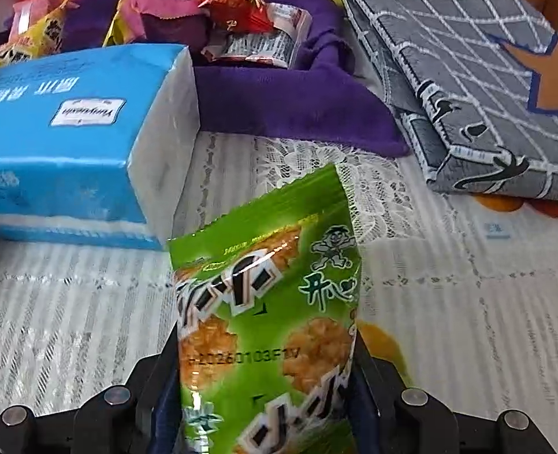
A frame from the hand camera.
Need depth of the spot at 284,227 from the camera. Roughly is fine. Say it as you would aloud.

Nine centimetres

Depth comparison between the spot at 468,233 and the spot at 293,256: which is farther?

The spot at 468,233

From this vantage point, how far off is the spot at 539,109? Roughly is fine. Say it as you would aloud.

Twenty-one centimetres

Is the spot at 320,368 at a shallower depth than the spot at 3,312?

Yes

I need the actual distance from the spot at 539,109 to the spot at 156,280, not the on-screen one. Roughly is fine. Say it as you would aloud.

Twenty-nine centimetres

